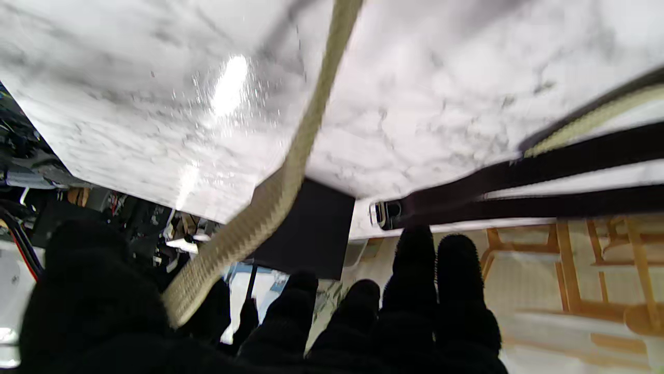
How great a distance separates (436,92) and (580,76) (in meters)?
0.091

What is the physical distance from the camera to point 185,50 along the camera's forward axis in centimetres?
24.2

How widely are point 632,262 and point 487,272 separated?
0.227m

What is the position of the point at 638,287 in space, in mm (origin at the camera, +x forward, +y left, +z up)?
(443, -501, -142)

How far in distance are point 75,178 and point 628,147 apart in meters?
1.512

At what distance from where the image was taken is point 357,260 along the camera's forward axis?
3.113 ft

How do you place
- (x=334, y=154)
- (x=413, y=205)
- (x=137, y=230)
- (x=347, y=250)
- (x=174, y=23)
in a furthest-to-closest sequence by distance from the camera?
(x=137, y=230) > (x=347, y=250) > (x=413, y=205) > (x=334, y=154) > (x=174, y=23)

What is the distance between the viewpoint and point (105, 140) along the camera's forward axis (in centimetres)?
48.2

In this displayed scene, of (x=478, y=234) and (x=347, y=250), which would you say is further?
(x=347, y=250)

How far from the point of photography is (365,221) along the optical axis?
23.97 inches

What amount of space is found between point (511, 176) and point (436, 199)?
0.102 m

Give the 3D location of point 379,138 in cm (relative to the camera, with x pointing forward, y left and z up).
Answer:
(30.9, -5.8, 6.5)

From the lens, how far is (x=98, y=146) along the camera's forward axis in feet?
1.694

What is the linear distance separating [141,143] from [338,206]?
13.36 inches

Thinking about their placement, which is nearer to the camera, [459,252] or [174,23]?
[459,252]

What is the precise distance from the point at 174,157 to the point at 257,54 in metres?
0.335

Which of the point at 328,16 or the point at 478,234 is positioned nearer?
the point at 328,16

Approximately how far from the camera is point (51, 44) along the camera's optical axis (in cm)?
26.9

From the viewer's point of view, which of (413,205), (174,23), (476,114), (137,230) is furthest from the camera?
(137,230)

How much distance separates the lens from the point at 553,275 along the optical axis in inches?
20.79

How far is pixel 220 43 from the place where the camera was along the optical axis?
0.226 meters

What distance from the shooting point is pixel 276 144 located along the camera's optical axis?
14.48 inches

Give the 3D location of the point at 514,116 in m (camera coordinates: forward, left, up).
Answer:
(0.236, -0.158, 0.069)
